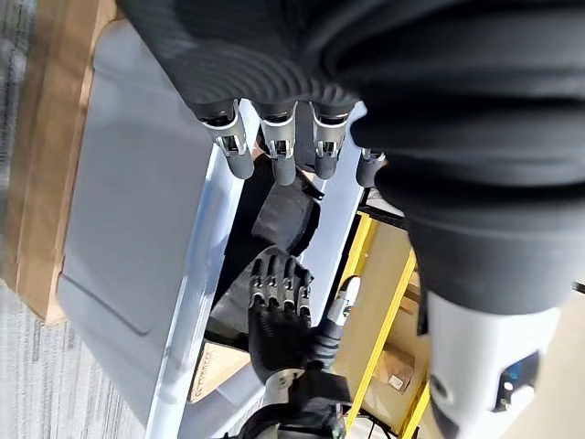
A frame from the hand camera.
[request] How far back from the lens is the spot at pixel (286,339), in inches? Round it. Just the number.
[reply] 11
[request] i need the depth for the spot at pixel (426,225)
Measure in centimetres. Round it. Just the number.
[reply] 6
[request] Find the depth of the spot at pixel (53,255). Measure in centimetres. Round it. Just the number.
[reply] 36
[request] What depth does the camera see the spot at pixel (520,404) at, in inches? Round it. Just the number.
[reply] 3
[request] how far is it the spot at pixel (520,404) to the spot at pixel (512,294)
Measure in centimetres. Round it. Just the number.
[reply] 4
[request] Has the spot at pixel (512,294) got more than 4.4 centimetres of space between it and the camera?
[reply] Yes
